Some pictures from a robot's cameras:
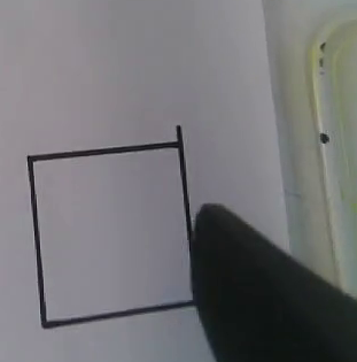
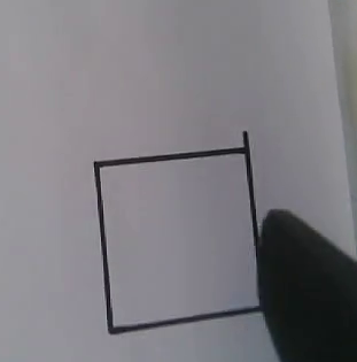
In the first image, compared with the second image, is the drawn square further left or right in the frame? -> Left
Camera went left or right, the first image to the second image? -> Left
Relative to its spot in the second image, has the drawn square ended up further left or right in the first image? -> Left
